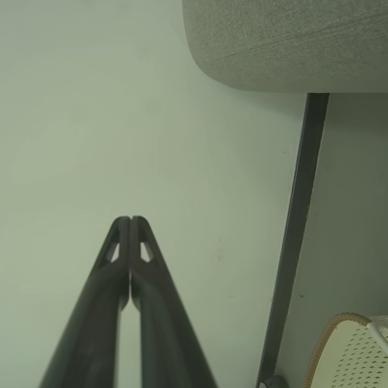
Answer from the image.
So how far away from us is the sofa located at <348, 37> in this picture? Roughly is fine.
Approximately 20 centimetres
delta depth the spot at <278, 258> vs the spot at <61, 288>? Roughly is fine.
Approximately 15 centimetres
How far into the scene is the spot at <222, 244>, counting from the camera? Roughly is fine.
Approximately 69 centimetres
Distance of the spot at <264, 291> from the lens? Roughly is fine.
Approximately 77 centimetres
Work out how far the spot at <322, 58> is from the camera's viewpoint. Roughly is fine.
Approximately 24 centimetres
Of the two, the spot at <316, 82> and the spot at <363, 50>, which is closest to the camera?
The spot at <363, 50>
